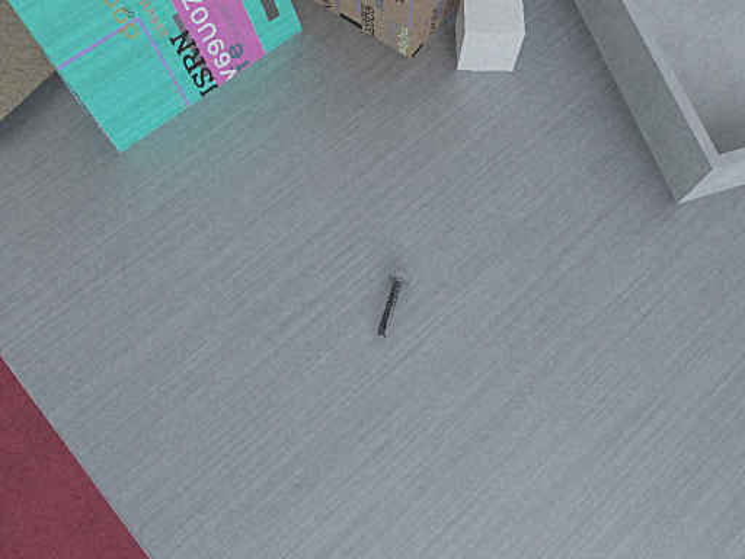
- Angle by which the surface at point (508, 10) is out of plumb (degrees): 90°
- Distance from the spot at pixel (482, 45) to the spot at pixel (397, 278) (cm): 11.3 centimetres
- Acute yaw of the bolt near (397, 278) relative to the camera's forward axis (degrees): 15°
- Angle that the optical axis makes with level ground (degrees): 71°
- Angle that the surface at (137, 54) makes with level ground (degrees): 64°
